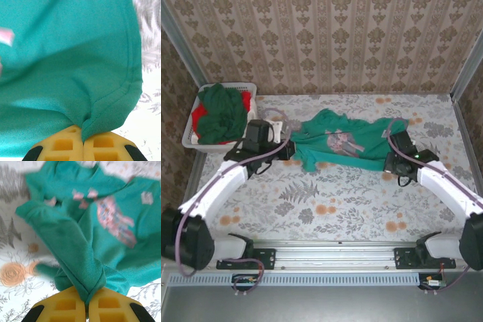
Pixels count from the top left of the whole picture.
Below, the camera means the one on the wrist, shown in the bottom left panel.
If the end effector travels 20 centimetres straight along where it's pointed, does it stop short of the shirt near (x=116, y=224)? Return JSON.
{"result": true}
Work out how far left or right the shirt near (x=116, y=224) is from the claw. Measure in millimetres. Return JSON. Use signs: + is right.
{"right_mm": 84}
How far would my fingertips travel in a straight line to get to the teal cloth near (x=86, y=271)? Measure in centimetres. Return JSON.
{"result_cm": 1.5}
